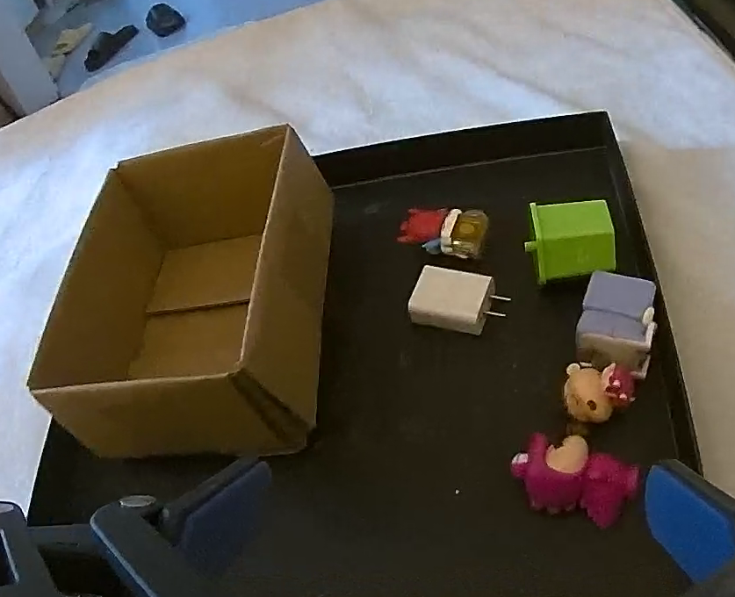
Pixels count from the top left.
The estimated depth of the black tray near 405,519 from the camera is 32.6 cm.
By my estimate, the red-and-yellow toy near 450,231 is 41.1 cm from the camera.
The additional distance from the camera to the green cube near 571,240, beyond the magenta bear near 576,476, is 6.6 cm.
The lilac block near 620,304 sits 32.5 cm from the camera.
